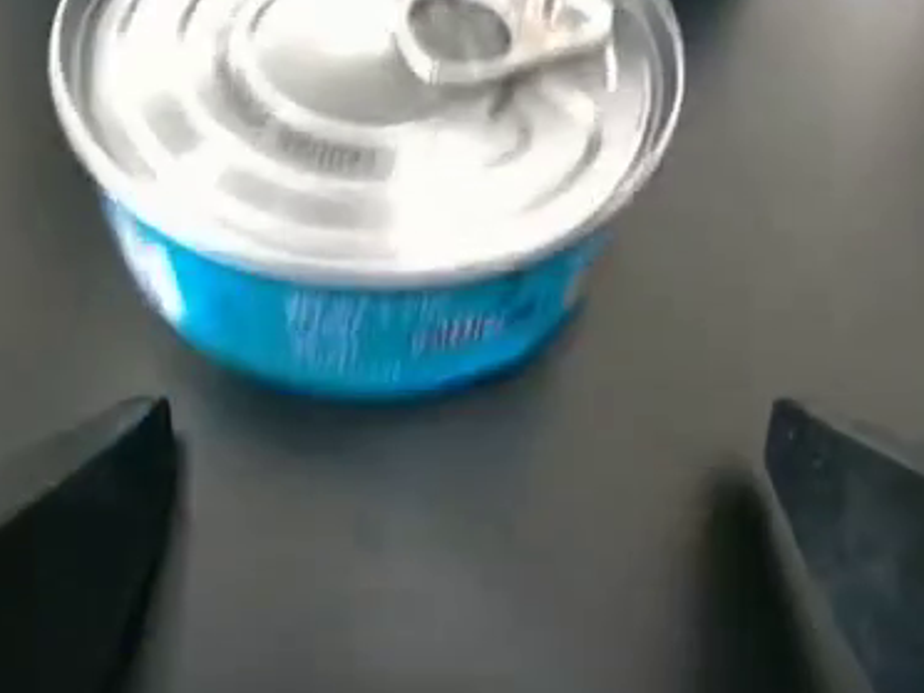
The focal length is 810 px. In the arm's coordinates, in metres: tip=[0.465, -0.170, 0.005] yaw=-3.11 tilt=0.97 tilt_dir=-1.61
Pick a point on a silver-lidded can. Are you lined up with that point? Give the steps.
Silver-lidded can: at (363, 68)
Going straight down, the gripper lands at: (473, 435)
Offset right in the image ~ -0.018 m
Offset up in the image ~ 0.035 m
Image right, in the arm's axes = (cos(yaw), sin(yaw)) = (cos(-3.11), sin(-3.11)) = (-1.000, -0.032)
Image up, in the arm's axes = (-sin(yaw), cos(yaw)) = (0.032, -1.000)
Move = offset right * image right + offset up * image up = -0.018 * (-1.000, -0.032) + 0.035 * (0.032, -1.000) = (0.019, -0.034) m
New position = tip + move = (0.465, -0.170) + (0.019, -0.034) = (0.484, -0.204) m
Length of the move = sqrt(0.019**2 + (-0.034)**2) = 0.039 m
Lined up (within 0.02 m)? 0.039 >= 0.02, so no
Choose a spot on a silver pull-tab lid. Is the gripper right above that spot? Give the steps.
Silver pull-tab lid: at (547, 11)
Going straight down, the gripper lands at: (473, 435)
Offset right in the image ~ 0.006 m
Offset up in the image ~ 0.046 m
Image right, in the arm's axes = (cos(yaw), sin(yaw)) = (cos(-3.11), sin(-3.11)) = (-1.000, -0.032)
Image up, in the arm's axes = (-sin(yaw), cos(yaw)) = (0.032, -1.000)
Move = offset right * image right + offset up * image up = 0.006 * (-1.000, -0.032) + 0.046 * (0.032, -1.000) = (-0.005, -0.046) m
New position = tip + move = (0.465, -0.170) + (-0.005, -0.046) = (0.460, -0.216) m
Length of the move = sqrt((-0.005)**2 + (-0.046)**2) = 0.046 m
Lined up (within 0.02 m)? 0.046 >= 0.02, so no
